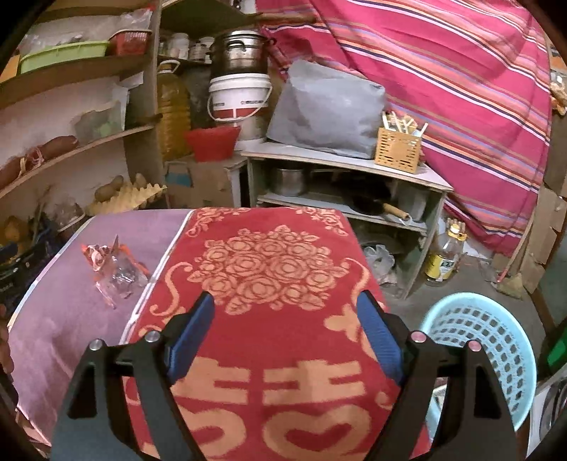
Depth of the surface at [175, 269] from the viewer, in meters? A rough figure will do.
0.32 m

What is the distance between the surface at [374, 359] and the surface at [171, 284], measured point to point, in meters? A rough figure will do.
0.29 m

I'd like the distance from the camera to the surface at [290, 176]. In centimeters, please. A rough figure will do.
86 cm

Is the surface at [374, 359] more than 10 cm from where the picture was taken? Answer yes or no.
yes

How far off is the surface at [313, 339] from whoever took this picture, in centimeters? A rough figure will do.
22 cm

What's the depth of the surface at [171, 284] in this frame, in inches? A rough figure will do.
11 in

